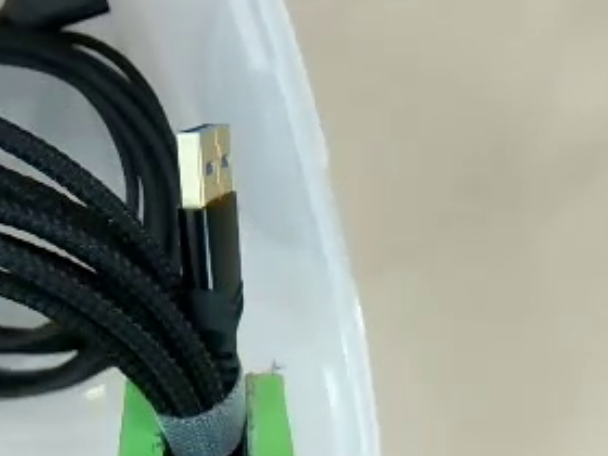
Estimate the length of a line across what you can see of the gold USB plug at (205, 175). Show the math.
Physical size ~ 1.2 cm
Opposite edges: (202, 127), (208, 203)
Size in pixels = sqrt((208 - 202)**2 + (203 - 127)**2) = 76 px
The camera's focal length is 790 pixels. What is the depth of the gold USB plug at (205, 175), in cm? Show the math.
Depth = focal length * physical size / size in pixels = 790 * 1.2 / 76 = 12.5 cm
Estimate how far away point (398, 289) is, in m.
0.32
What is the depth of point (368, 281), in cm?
32.0
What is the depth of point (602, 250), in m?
0.34
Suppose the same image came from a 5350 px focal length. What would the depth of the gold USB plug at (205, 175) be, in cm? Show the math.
Depth = focal length * physical size / size in pixels = 5350 * 1.2 / 76 = 84.5 cm
